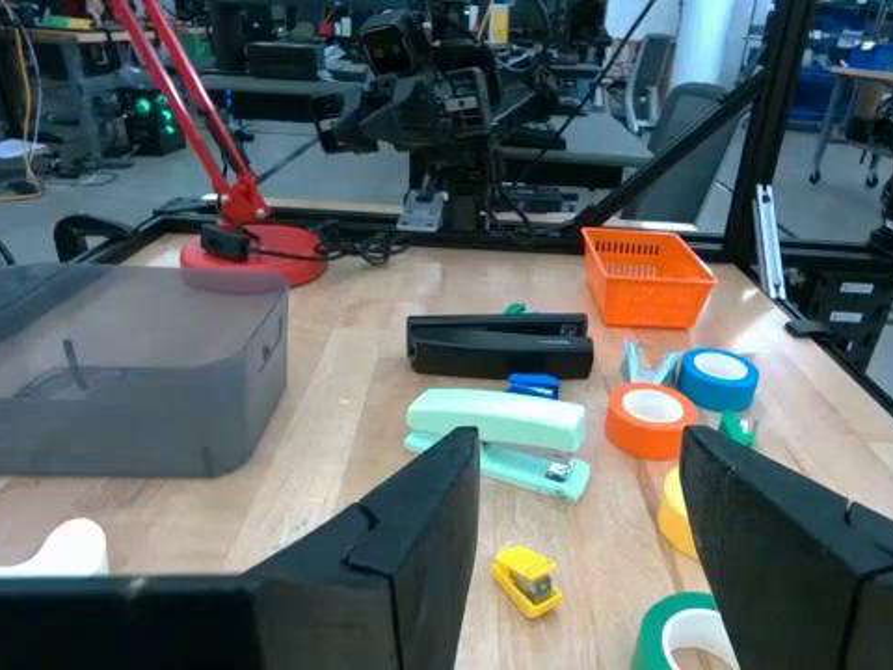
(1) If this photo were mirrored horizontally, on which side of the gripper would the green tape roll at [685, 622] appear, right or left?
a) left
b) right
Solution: a) left
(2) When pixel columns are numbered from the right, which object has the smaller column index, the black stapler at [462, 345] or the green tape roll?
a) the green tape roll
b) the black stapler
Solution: a) the green tape roll
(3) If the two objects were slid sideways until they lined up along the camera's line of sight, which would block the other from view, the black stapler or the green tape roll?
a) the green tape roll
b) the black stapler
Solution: a) the green tape roll
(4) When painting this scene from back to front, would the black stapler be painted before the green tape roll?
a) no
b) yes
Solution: b) yes
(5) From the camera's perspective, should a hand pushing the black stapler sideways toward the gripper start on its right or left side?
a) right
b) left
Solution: b) left
